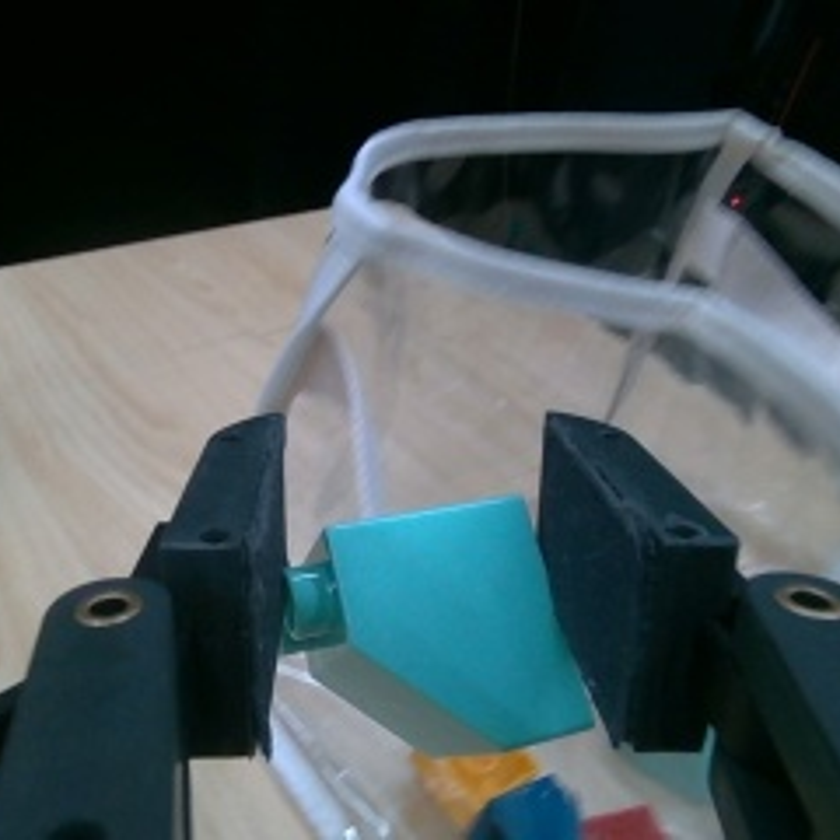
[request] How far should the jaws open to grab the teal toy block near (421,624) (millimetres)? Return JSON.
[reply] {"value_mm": 32}
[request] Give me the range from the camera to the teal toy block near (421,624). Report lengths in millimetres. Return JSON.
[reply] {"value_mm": 95}
